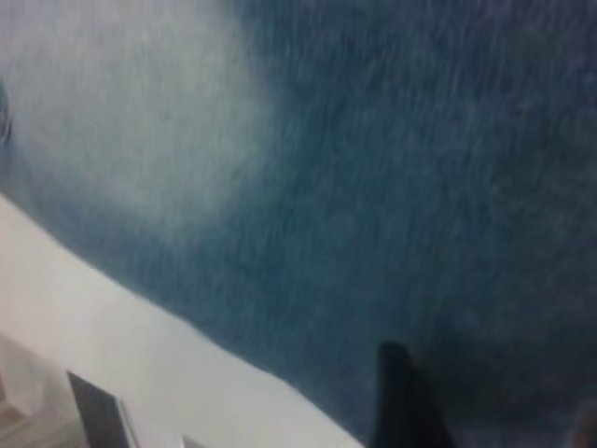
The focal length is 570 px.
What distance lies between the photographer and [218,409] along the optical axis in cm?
19.8

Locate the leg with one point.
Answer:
[374,187]
